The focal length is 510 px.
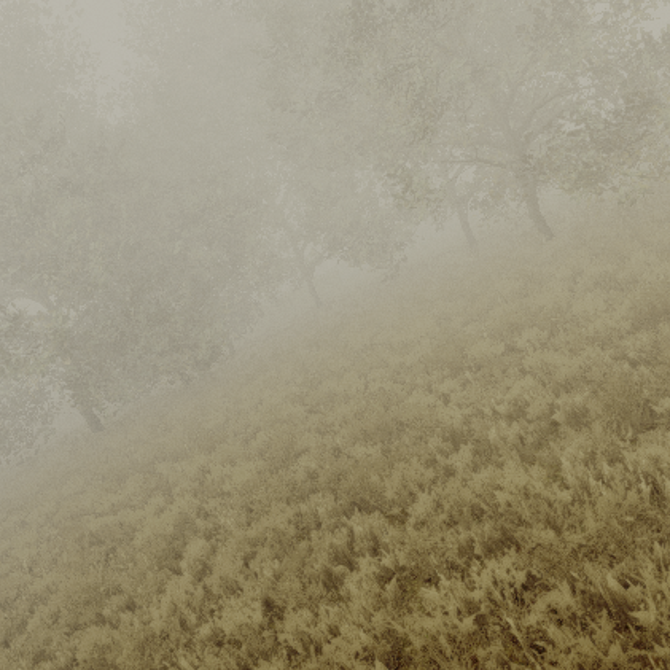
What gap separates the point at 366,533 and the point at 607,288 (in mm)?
7006

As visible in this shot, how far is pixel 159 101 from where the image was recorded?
20521 mm

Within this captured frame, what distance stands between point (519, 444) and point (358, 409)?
3512 millimetres

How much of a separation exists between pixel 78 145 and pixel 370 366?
16.2m

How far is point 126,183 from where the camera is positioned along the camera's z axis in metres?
18.6

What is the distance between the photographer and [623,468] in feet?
15.9

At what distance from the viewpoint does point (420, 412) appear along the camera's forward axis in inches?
307

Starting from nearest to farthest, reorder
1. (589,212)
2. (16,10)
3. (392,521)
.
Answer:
(392,521) < (589,212) < (16,10)

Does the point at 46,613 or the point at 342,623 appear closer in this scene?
the point at 342,623

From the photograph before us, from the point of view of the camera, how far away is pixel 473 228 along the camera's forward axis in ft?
102

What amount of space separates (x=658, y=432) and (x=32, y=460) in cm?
2481

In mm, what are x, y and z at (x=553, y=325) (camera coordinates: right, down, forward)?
(3593, -210, 8823)

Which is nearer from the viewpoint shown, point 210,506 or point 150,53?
point 210,506

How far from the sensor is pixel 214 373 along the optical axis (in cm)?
2246

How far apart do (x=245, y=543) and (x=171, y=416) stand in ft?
38.6

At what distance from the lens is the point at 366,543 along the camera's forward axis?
565cm

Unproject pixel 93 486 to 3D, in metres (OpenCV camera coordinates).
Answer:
(-6.21, 3.80, 13.02)

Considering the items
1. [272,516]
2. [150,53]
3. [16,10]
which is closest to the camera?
[272,516]

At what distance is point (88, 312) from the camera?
2201 cm

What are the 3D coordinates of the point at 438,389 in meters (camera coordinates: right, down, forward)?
(1.66, 0.84, 8.66)

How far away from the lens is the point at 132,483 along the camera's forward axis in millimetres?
11108

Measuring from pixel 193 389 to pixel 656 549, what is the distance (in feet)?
63.8

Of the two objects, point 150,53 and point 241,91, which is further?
point 150,53
